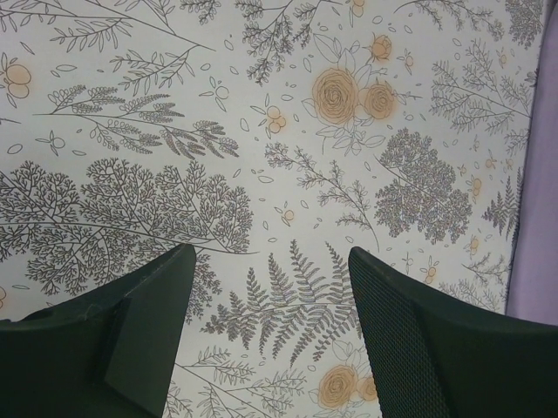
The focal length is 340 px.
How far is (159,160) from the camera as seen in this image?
20.5 centimetres

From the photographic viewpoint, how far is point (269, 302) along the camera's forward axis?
250mm

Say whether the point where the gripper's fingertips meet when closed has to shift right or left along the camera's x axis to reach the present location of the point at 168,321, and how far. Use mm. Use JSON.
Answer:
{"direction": "left", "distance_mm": 34}

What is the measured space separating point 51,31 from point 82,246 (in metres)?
0.114

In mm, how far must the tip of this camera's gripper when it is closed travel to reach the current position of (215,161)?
93

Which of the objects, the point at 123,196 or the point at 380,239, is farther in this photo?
the point at 380,239

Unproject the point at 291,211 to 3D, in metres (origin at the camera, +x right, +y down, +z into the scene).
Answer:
(0.014, -0.001, 0.247)

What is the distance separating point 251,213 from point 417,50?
0.619 feet

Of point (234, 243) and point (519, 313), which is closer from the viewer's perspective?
point (234, 243)

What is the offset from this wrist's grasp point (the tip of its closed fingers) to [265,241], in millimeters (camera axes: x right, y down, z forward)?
(-3, 3, 92)

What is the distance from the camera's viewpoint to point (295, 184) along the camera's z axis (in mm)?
245

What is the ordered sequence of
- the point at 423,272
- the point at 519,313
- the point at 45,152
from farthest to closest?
the point at 519,313, the point at 423,272, the point at 45,152

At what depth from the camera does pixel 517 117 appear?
335 mm

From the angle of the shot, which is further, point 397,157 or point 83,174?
point 397,157

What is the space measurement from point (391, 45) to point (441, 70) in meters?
0.057

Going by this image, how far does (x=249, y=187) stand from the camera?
9.10 inches

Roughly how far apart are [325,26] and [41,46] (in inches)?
6.84

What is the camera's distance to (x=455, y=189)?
1.029 ft

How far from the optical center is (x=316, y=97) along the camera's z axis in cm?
24.2

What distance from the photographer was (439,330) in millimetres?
67

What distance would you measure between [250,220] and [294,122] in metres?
0.075

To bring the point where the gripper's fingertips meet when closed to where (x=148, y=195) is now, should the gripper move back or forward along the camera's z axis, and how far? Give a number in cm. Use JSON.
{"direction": "forward", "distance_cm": 5.6}

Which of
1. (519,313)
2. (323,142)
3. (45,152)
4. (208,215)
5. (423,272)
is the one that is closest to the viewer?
(45,152)

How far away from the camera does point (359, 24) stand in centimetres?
24.7

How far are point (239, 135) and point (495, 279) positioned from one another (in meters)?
0.317

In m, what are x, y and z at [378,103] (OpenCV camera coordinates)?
(0.083, -0.085, 0.264)

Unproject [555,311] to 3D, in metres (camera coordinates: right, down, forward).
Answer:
(0.327, 0.114, 0.390)
